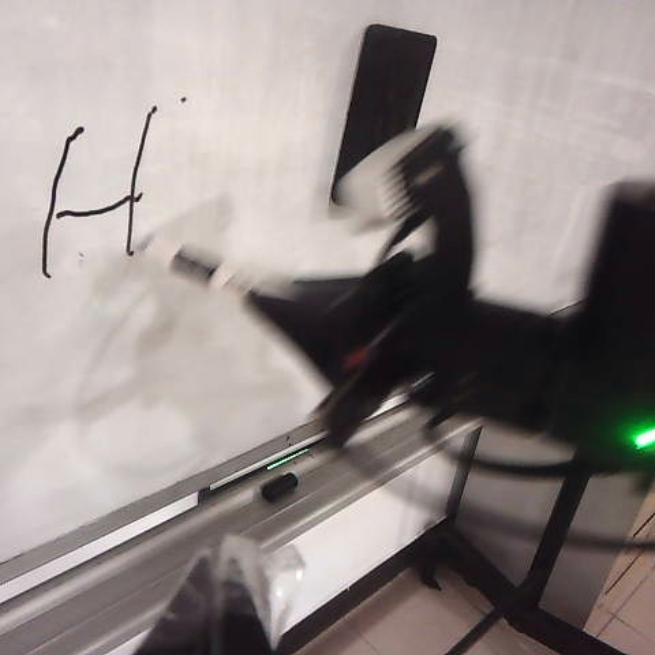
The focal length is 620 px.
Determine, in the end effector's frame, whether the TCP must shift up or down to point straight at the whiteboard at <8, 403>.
down
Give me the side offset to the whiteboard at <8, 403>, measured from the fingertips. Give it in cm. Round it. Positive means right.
-15
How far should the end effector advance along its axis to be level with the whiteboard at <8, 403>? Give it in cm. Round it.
23
